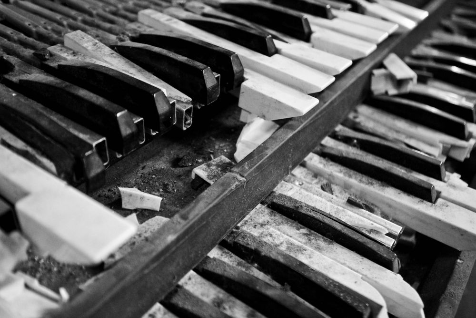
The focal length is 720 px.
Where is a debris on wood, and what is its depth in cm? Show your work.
Position in the image: (392, 77)
Endpoints: (370, 86), (412, 69)
Size in pixels = √((412 − 370)² + (86 − 69)²) = 45 px
True size ≈ 3.3 cm
Distance from the camera = focal length × true size / size in pixels = 720 × 3.3 / 45 = 52.8 cm
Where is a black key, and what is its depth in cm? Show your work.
Position in the image: (332, 230)
Endpoints: (268, 196), (399, 264)
Size in pixels = √((399 − 268)² + (264 − 196)²) = 148 px
True size ≈ 8.2 cm
Distance from the camera = focal length × true size / size in pixels = 720 × 8.2 / 148 = 39.9 cm
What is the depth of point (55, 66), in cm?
39.2
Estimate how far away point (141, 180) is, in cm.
41.9
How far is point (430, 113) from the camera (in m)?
0.51
